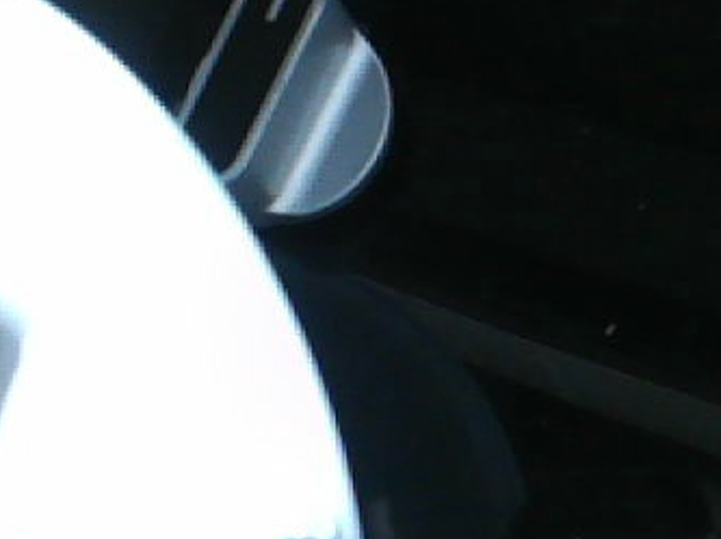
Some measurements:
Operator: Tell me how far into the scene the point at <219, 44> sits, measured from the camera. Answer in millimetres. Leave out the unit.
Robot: 199
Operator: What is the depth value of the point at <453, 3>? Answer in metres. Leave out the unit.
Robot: 0.226
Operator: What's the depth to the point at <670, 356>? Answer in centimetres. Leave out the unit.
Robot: 19.8
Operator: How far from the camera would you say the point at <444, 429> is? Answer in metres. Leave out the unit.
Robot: 0.206
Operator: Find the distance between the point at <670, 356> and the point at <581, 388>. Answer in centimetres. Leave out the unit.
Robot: 1.7
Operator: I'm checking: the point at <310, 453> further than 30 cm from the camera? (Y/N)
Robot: N
